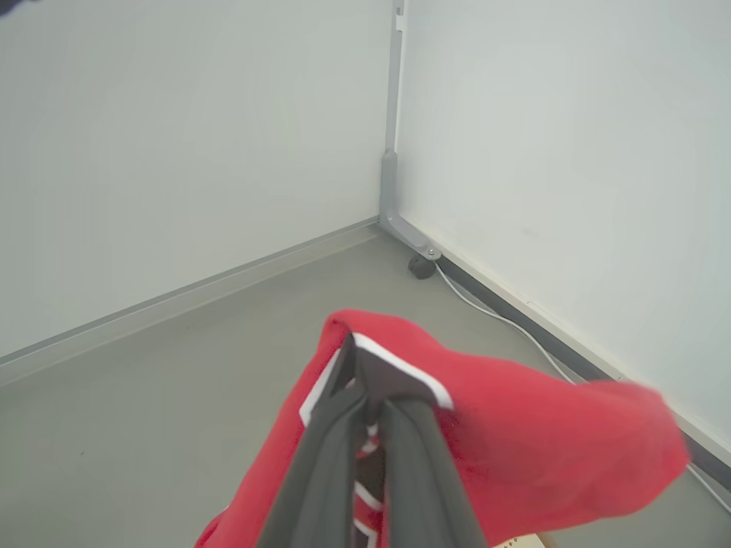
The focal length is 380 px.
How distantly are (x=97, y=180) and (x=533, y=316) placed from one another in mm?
845

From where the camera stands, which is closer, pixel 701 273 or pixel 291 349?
pixel 701 273

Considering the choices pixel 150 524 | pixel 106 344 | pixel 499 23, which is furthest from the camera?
pixel 106 344

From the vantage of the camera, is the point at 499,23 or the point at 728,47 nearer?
the point at 728,47

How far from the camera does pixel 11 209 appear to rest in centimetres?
55.7

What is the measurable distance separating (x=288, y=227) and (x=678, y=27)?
737mm

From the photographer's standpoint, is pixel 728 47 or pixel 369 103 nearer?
pixel 728 47

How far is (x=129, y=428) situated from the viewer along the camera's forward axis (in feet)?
2.056

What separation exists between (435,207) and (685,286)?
1.750ft

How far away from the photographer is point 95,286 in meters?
0.696

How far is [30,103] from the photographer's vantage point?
51.0 centimetres

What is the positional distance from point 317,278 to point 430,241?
30.7cm

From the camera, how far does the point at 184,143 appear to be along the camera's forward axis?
0.661 m

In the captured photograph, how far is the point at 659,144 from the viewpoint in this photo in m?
0.513

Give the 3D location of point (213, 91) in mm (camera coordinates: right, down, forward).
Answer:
(-254, -304, 646)

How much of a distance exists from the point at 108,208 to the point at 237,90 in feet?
0.980

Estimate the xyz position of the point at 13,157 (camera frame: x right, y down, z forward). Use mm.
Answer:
(-499, -166, 526)

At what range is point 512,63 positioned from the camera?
64.7 cm

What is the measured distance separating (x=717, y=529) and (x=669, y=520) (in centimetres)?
7.7

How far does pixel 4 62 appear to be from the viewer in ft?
1.552

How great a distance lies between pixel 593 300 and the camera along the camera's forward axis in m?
0.677

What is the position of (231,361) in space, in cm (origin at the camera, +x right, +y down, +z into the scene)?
(-27.5, 17.9, 75.4)

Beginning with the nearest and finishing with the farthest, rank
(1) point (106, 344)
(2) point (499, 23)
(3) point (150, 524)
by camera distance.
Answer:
(3) point (150, 524) → (2) point (499, 23) → (1) point (106, 344)
